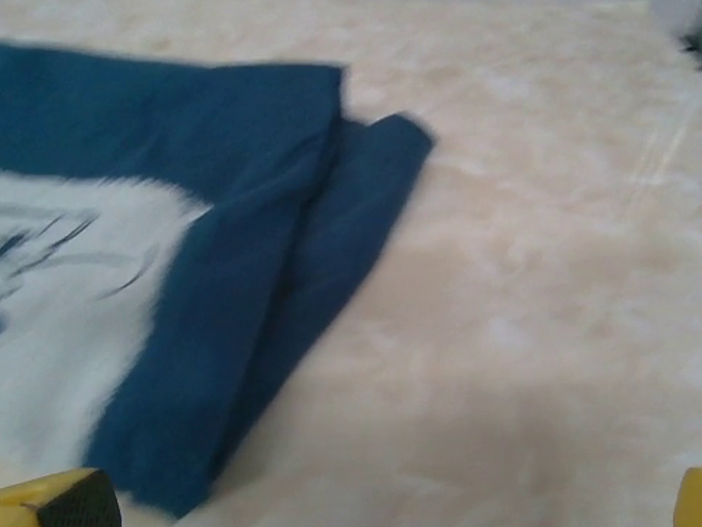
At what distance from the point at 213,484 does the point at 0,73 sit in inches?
8.84

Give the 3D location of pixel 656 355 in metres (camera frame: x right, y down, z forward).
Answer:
(0.124, 0.037, 0.220)

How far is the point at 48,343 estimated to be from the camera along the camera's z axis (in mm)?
182

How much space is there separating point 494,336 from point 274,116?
0.436 feet

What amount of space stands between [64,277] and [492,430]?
16.0 cm

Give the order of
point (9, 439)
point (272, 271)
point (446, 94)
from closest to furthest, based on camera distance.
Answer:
point (9, 439) → point (272, 271) → point (446, 94)

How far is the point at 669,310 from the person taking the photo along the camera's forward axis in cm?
23.6

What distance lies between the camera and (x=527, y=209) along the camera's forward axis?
0.920 feet

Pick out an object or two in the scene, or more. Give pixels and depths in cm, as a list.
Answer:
- t-shirt (245,219): 21.5 cm

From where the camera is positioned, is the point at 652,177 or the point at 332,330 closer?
the point at 332,330

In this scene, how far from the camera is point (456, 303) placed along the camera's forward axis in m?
0.24

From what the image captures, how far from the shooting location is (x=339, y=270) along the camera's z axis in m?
0.24

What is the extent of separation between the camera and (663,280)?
0.815 feet

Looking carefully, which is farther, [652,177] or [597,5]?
[597,5]

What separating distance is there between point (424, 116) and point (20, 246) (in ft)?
0.72

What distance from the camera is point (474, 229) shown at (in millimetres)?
270

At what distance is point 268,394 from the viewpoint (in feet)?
0.67

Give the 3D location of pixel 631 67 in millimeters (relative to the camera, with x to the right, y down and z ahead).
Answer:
(195, -136, 383)
